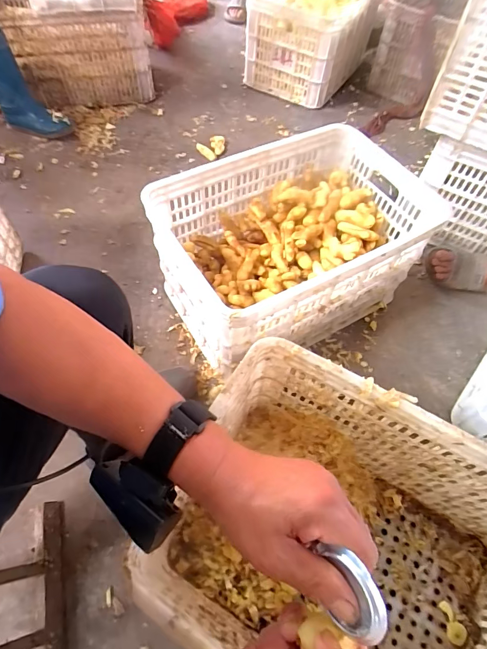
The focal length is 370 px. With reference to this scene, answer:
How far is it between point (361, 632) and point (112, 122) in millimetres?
1522

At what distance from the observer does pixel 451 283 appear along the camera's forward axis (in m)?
0.943

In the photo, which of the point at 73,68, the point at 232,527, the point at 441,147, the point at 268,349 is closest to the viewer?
the point at 232,527

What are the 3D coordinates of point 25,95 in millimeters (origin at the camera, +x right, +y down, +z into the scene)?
(-677, -712, 1148)

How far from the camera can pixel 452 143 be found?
0.836m

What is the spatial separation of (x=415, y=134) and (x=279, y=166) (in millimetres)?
782

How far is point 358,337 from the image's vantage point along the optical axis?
884 mm

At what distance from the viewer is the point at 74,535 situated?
0.655 metres

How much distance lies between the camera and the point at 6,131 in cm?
125.2

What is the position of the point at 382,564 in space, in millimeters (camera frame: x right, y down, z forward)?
(239, 413, 635)

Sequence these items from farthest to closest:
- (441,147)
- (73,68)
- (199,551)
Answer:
(73,68) → (441,147) → (199,551)

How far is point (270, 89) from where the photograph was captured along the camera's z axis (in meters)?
1.411

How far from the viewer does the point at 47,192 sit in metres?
1.123

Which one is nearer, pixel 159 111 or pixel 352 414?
pixel 352 414

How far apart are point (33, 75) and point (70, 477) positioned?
1.309 metres

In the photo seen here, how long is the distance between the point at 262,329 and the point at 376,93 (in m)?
1.337

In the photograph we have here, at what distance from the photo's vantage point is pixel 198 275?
0.645m

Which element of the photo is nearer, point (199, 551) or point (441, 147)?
point (199, 551)

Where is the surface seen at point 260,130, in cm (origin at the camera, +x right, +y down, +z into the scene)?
(6.0, -69.7, 132.5)

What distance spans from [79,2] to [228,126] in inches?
20.71

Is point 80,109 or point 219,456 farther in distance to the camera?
point 80,109

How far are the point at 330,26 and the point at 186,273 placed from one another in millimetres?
1088

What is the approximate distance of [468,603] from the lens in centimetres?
61.0
